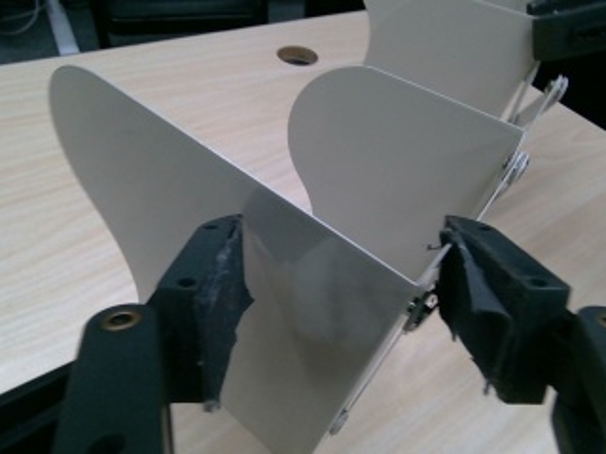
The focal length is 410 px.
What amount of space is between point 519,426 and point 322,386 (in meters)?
0.168

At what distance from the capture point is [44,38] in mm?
1616

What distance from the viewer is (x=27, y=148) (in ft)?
1.095

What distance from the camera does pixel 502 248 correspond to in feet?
0.276

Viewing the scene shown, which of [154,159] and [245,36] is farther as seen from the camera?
[245,36]

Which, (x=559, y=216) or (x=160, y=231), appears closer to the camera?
(x=160, y=231)

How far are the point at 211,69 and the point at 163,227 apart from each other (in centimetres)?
34.1

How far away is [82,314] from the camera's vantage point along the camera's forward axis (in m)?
0.247

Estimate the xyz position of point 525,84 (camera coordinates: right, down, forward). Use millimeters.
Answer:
(136, -88, 248)

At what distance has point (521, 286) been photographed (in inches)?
2.79

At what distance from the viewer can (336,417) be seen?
0.138 m

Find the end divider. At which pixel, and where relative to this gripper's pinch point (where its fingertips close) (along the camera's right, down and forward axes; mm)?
[324,313], offset (-5, 15, -6)

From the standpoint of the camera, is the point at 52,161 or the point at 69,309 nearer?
the point at 69,309

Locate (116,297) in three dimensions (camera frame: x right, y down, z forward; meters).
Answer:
(-0.116, 0.044, 0.257)

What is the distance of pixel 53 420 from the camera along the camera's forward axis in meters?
0.061

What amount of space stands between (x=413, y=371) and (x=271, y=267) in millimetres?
171

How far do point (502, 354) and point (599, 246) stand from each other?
1.109 feet

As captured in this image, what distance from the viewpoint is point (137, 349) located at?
0.061 meters
